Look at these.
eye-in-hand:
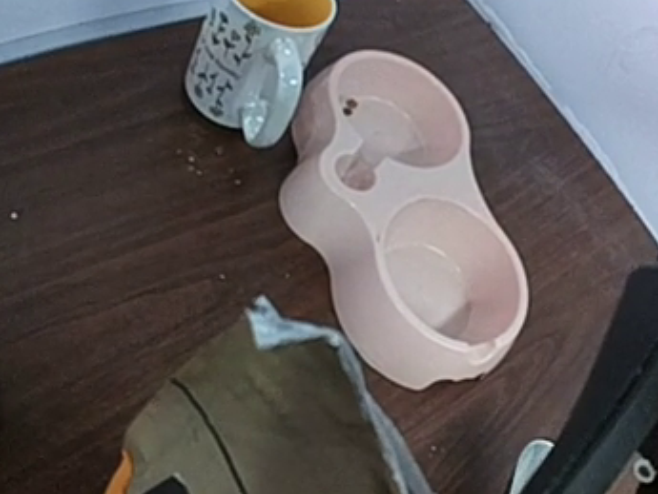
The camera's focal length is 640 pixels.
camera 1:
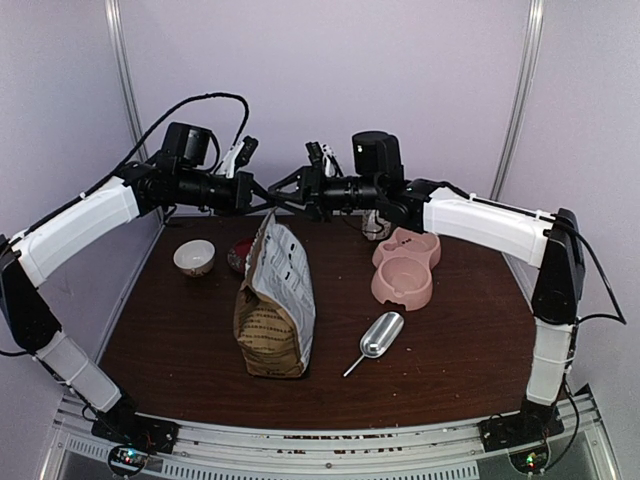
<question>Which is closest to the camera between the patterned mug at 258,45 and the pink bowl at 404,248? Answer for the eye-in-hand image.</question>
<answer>the patterned mug</answer>
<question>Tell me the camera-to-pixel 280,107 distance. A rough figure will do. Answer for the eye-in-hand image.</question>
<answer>0.44 metres</answer>
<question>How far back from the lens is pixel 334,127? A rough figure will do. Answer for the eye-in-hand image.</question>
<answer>0.50 metres</answer>
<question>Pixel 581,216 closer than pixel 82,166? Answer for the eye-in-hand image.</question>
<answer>no</answer>
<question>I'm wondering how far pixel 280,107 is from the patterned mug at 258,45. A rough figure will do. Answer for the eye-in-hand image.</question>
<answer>0.05 metres</answer>
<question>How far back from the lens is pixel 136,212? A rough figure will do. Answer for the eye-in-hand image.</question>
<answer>0.45 metres</answer>
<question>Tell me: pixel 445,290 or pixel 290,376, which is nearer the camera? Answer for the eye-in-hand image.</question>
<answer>pixel 290,376</answer>
